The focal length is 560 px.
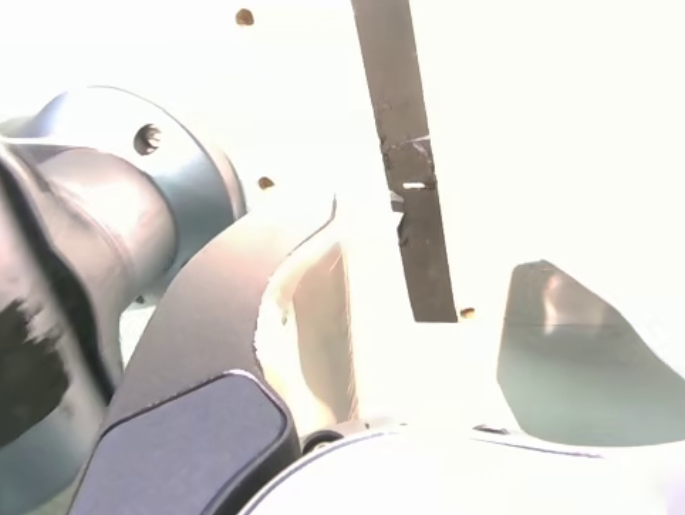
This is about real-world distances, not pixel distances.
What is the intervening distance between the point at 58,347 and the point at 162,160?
84 millimetres

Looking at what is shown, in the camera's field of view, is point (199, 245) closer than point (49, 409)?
No

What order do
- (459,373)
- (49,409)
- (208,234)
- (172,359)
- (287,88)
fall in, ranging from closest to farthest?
(172,359)
(49,409)
(287,88)
(208,234)
(459,373)

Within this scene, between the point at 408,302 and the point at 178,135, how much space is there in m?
0.122

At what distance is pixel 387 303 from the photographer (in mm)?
255

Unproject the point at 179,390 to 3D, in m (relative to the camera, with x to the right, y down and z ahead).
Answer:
(-0.022, 0.018, 0.074)

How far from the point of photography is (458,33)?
184 mm

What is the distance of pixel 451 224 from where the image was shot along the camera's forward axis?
8.82 inches

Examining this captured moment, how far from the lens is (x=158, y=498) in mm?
63

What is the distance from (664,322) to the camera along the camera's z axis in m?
0.221

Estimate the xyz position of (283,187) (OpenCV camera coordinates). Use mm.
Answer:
(-25, -30, 236)

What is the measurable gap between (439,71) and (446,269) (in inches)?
3.26

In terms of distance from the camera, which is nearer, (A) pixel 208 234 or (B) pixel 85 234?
(B) pixel 85 234

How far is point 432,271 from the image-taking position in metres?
0.238

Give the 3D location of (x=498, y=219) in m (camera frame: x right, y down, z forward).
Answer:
(0.061, -0.015, 0.217)

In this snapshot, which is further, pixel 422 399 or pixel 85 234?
pixel 422 399

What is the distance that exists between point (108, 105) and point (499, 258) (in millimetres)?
170

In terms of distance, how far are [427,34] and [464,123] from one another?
34mm

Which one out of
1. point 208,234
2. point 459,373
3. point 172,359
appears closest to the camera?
point 172,359

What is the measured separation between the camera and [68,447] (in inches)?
7.32

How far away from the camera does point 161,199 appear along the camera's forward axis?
0.745 ft

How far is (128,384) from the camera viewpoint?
0.077 meters

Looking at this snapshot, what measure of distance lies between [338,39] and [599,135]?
97mm
